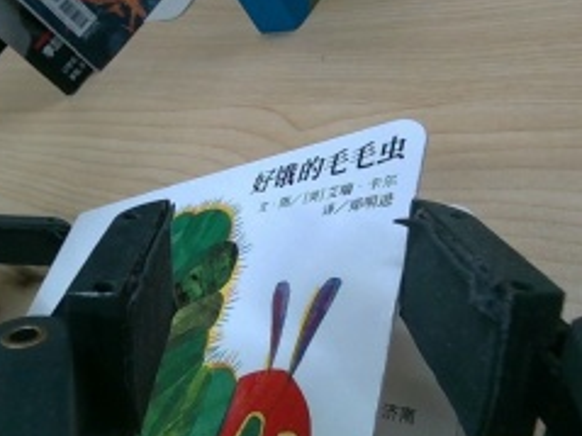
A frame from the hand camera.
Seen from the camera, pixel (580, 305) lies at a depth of 14 cm.
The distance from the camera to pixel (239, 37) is 30 cm.
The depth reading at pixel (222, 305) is 13 cm.
